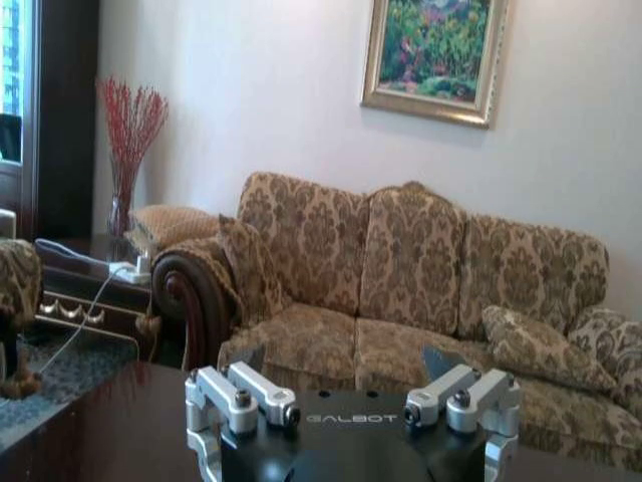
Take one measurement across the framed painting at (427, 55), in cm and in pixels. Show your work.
Physical span ≈ 75.9 cm
Endpoints: (369, 48), (497, 64)
Span in pixels = √((497 − 369)² + (64 − 48)²) = 129 px
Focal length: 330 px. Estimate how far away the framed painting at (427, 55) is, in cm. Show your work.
Depth = focal length × physical span ÷ span in pixels = 330 × 75.9 ÷ 129 = 194.2 cm
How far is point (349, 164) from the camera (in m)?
2.06
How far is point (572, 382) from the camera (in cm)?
125.7
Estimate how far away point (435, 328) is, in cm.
169.4
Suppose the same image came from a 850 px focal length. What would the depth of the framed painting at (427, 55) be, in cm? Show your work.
Depth = focal length × physical span ÷ span in pixels = 850 × 75.9 ÷ 129 = 500.1 cm
